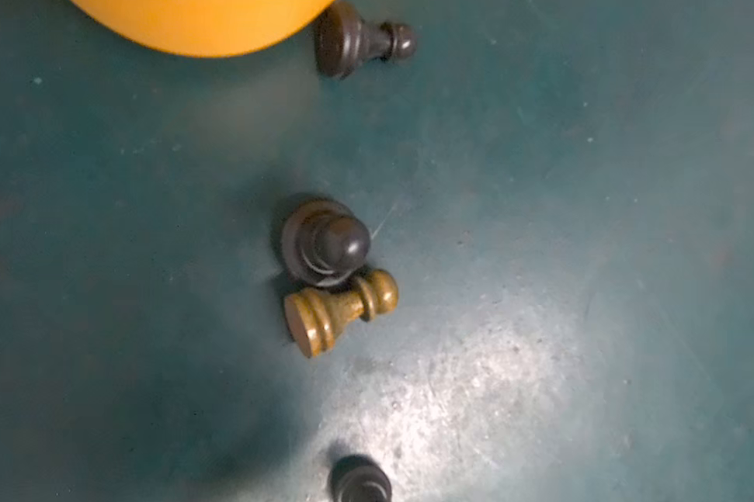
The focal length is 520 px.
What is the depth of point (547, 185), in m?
0.143
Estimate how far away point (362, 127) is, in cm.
13.2
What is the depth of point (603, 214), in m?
0.147
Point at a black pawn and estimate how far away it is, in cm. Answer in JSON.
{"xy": [354, 40], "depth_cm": 11.7}
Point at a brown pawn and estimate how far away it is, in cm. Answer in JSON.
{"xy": [317, 315], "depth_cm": 11.9}
